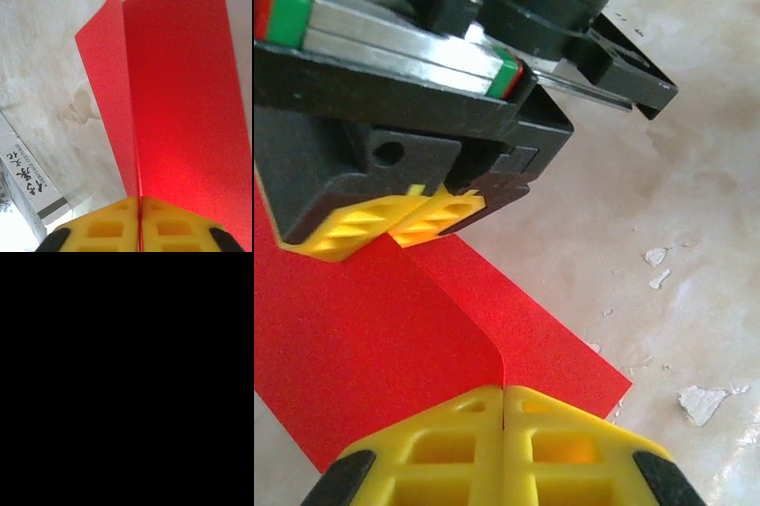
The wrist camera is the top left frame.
To get my fingers lined up with the white booklet at pixel (21, 168), which way and how far do I move sideways in cm?
Answer:
left 18.4 centimeters
The white booklet at pixel (21, 168) — how far ahead of the fingertips along the approach axis in cm?
Answer:
about 19.3 centimeters
